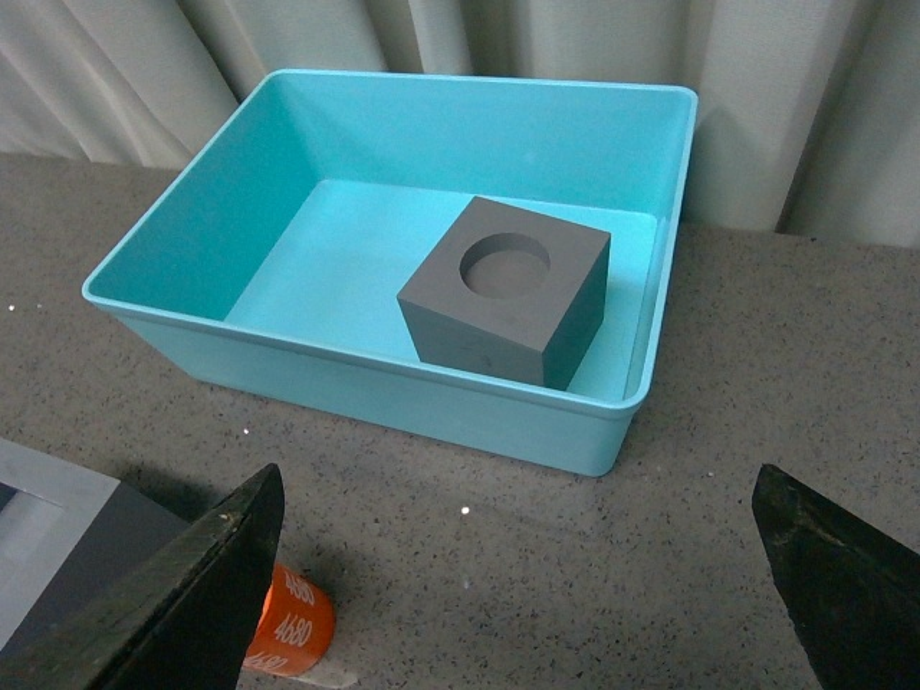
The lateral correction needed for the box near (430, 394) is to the left.
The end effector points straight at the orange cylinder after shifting 0.084 m left and 0.162 m down.
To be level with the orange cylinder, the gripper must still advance 0.080 m.
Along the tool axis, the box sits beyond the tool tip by 0.165 m.
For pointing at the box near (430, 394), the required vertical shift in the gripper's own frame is down.
